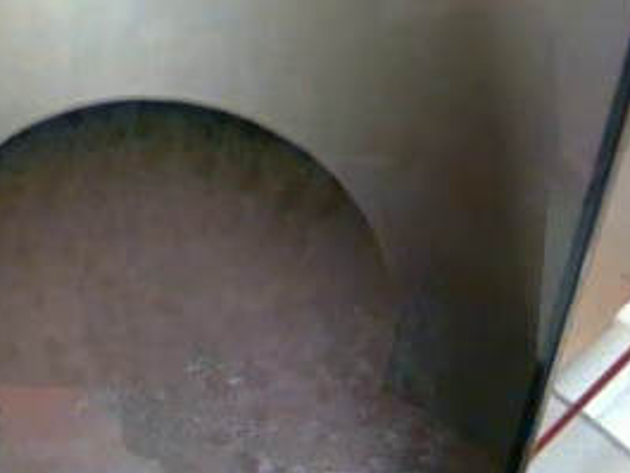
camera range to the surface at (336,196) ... 7.1cm
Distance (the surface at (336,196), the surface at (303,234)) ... 0.5cm
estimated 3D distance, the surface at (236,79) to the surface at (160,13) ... 0.8cm
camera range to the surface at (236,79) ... 6.6cm
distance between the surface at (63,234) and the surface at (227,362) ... 2.0cm
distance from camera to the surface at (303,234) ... 7.2cm
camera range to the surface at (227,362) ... 7.6cm
